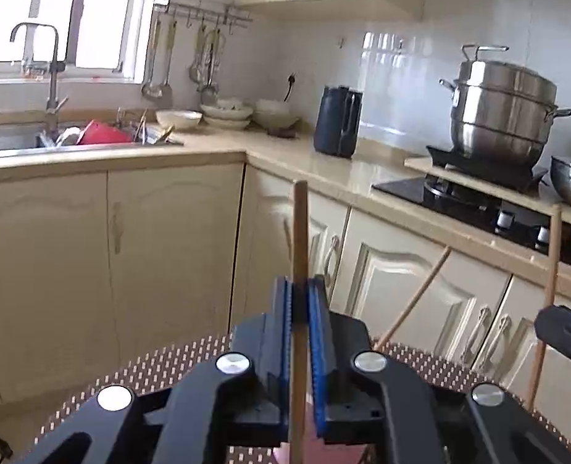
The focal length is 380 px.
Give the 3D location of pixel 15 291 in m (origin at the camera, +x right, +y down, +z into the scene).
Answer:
(-0.687, 0.171, 0.784)

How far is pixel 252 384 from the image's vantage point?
0.269 feet

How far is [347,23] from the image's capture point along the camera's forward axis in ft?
4.74

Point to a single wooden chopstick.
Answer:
(299, 248)

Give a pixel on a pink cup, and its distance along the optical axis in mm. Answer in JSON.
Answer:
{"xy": [321, 461], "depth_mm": 277}

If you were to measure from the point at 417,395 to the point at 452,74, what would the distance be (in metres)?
1.39

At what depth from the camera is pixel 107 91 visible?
1.28 m

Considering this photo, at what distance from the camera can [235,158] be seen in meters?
1.12

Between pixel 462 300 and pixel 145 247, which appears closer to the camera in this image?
pixel 462 300

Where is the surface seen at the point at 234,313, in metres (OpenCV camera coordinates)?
(-0.185, 0.300, 1.369)

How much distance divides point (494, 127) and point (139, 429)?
0.94 m

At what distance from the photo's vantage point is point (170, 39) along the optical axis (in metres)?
1.37

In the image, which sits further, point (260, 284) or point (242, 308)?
point (242, 308)

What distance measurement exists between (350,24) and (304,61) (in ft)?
1.01

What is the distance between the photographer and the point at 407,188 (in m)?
0.96

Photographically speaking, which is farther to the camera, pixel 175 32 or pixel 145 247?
pixel 175 32

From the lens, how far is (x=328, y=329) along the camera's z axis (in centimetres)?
9.8

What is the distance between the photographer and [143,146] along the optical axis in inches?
38.93

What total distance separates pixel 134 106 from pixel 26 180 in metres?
0.76
